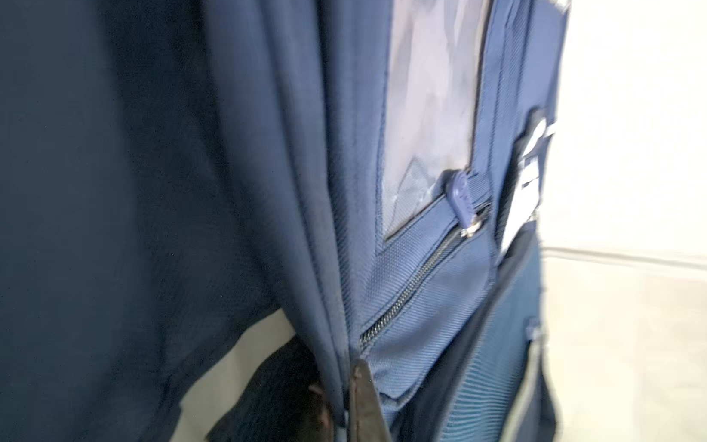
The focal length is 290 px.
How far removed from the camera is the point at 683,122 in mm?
395

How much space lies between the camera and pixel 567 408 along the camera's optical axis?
0.645 m

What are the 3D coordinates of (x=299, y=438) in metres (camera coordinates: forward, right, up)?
(0.069, -0.013, -0.048)

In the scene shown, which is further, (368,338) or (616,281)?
(616,281)

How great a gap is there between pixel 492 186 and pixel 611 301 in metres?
0.731

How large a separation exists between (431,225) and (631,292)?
80.2 cm

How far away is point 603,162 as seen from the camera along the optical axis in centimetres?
47.9

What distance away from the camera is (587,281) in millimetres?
708

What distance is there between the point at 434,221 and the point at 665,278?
0.820 m

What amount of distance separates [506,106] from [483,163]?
0.111 ft

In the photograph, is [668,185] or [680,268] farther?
[680,268]

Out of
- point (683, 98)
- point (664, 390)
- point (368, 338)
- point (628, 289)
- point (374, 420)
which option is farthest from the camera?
point (628, 289)

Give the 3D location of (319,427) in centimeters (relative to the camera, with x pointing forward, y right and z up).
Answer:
(7.2, -0.9, -4.8)

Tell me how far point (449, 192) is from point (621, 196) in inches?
22.67

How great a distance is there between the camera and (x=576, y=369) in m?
0.662

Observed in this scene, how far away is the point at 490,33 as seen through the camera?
13.7 centimetres

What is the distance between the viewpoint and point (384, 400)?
0.124 metres

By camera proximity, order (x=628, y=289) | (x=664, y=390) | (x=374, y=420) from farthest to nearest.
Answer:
(x=628, y=289) → (x=664, y=390) → (x=374, y=420)

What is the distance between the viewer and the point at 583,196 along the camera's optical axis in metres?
0.555

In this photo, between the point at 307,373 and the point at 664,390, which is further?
the point at 664,390

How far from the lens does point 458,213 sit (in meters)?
0.140

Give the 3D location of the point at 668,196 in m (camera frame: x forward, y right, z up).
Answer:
(0.488, 0.512, 0.036)
